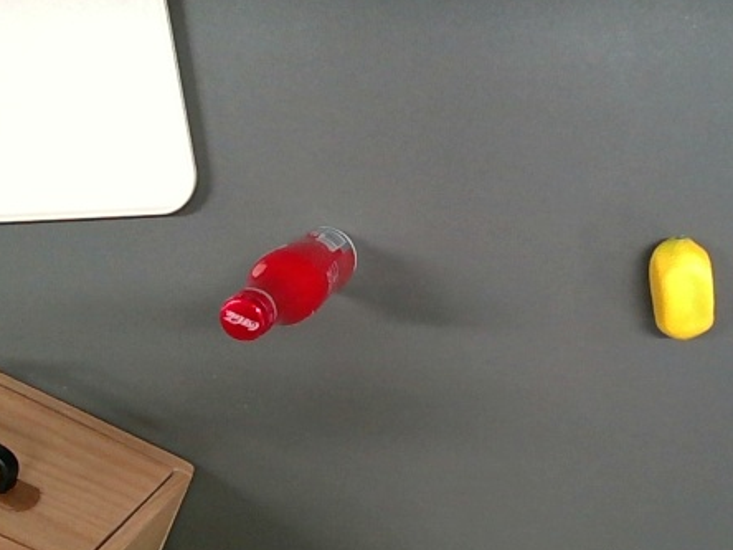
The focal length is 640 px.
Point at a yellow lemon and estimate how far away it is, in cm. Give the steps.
Location: (679, 289)
Edge pixels: (682, 238), (682, 339)
Apparent span = 339 - 238 = 101 px
True span ~ 7.8 cm
Distance from the camera = focal length * true span / apparent span = 640 * 7.8 / 101 = 49.4 cm
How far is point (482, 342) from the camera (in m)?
0.552
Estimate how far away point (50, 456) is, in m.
0.531
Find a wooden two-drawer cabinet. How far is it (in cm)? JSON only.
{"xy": [15, 529], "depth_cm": 45.6}
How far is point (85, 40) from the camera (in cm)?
48.8
